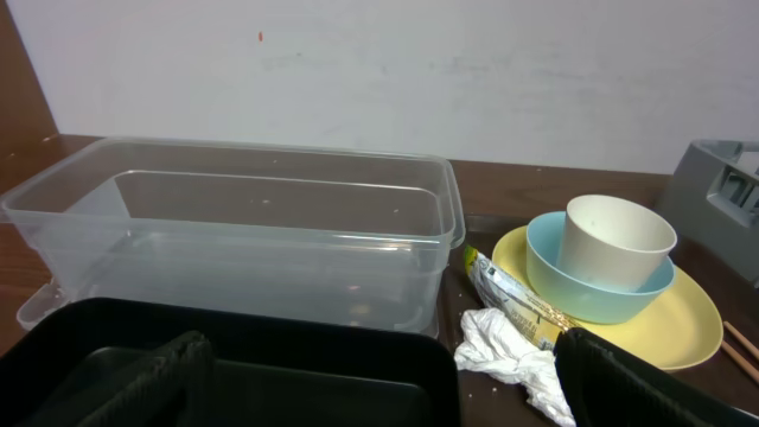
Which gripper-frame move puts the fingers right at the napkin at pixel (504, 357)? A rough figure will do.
85 mm to the right, 132 mm down, 123 mm forward

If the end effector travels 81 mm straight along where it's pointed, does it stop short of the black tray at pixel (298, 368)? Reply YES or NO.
YES

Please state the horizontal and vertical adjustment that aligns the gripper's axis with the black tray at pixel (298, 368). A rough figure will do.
59 mm to the left, 145 mm down

